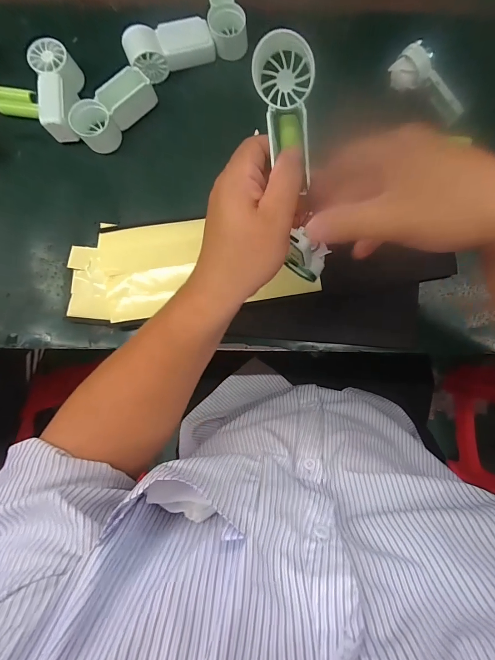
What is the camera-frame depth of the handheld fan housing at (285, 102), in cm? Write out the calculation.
Edge pixels: (307, 42), (307, 188)
Physical span across the view ≈ 10.3 cm
Span in the image = 188 - 42 = 146 px
Focal length ≈ 330 px
Distance = focal length * physical span / span in the image = 330 * 10.3 / 146 = 23.3 cm
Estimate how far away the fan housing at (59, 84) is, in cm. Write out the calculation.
Edge pixels: (49, 37), (70, 143)
Physical span across the view ≈ 11.5 cm
Span in the image = sqrt((70 - 49)^2 + (143 - 37)^2) = 108 px
Distance = focal length * physical span / span in the image = 330 * 11.5 / 108 = 35.1 cm
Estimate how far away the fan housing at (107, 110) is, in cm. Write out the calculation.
Edge pixels: (145, 76), (82, 140)
Physical span across the view ≈ 9.7 cm
Span in the image = sqrt((145 - 82)^2 + (140 - 76)^2) = 90 px
Distance = focal length * physical span / span in the image = 330 * 9.7 / 90 = 35.6 cm
